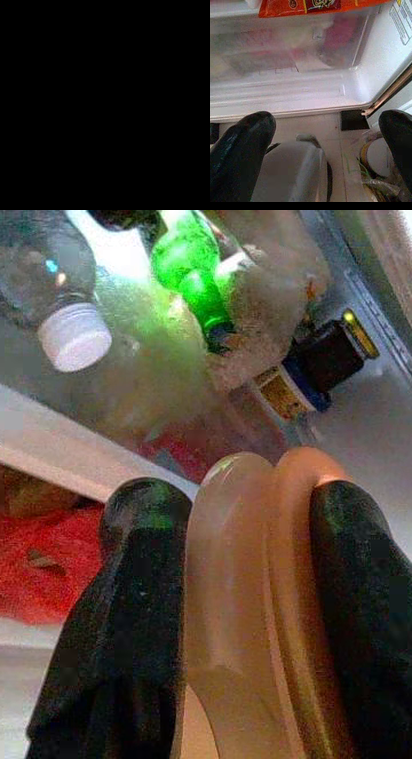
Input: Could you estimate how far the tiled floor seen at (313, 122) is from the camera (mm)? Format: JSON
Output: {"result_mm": 606}
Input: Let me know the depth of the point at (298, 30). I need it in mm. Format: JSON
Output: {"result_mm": 365}
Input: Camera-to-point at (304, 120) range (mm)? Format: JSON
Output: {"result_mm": 609}
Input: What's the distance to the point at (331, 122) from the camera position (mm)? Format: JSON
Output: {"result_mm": 601}
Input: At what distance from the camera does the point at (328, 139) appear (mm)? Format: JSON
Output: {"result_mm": 592}
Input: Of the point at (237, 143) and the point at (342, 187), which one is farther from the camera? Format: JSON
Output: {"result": "point at (342, 187)"}
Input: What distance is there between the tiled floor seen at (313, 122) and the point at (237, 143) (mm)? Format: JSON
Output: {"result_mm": 543}
